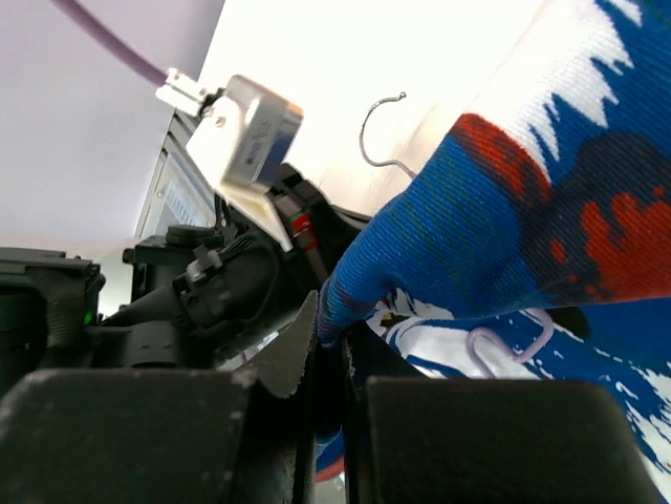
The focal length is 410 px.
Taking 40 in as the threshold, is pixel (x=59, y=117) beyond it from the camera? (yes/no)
No.
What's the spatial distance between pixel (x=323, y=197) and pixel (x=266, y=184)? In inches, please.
About 1.4 in.
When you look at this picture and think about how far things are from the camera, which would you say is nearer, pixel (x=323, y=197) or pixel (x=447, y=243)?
Pixel (x=447, y=243).
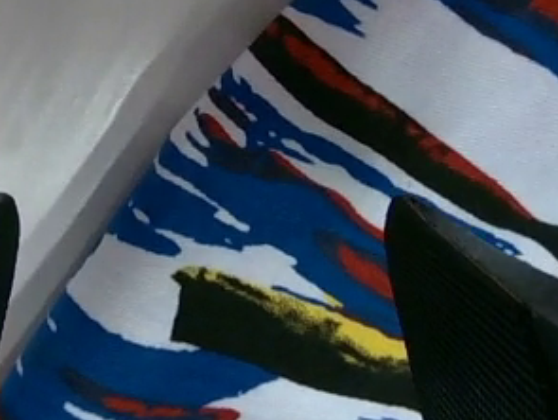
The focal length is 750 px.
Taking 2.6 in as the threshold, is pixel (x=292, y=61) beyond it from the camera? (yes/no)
Yes.
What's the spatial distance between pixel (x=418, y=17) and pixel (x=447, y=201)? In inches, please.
About 1.8 in.
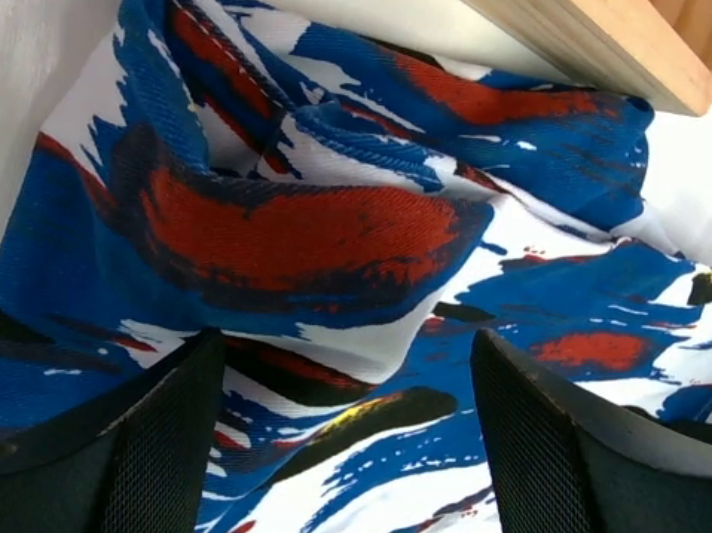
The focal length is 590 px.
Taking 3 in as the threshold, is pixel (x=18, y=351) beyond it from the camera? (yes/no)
Yes.
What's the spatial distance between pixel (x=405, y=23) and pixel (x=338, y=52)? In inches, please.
About 1.7 in.
